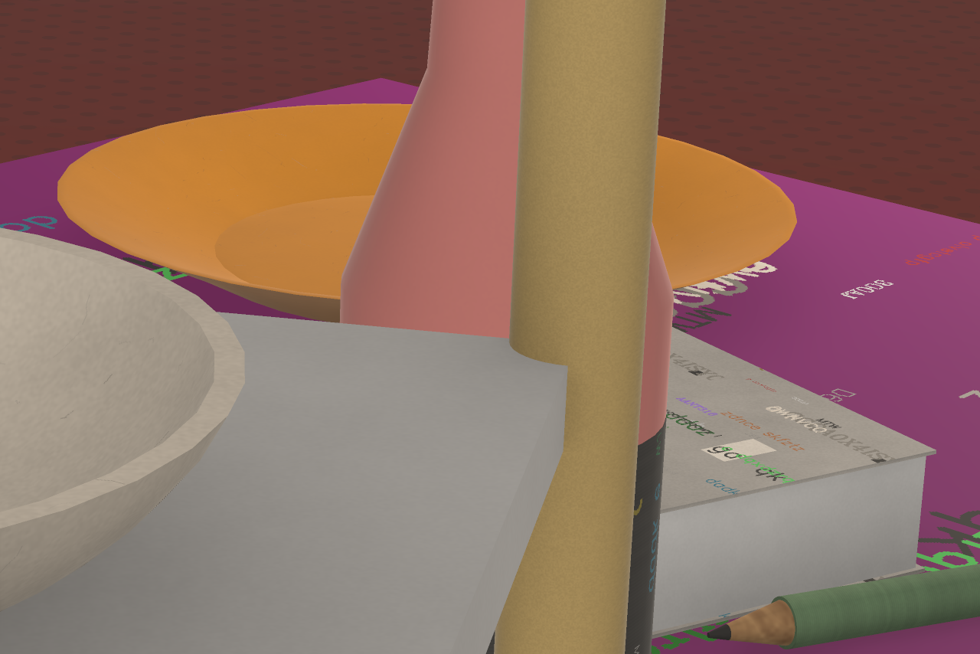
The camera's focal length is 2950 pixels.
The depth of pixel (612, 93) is 35.7 centimeters.
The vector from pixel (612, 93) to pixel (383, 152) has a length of 74.8 centimeters.
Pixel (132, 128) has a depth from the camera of 390.1 centimeters.
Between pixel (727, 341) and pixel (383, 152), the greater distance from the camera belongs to pixel (383, 152).
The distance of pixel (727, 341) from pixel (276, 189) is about 20.3 centimeters.
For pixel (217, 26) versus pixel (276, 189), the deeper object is pixel (217, 26).
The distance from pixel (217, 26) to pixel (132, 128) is 63.8 centimeters.
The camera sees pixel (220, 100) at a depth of 406.4 centimeters.
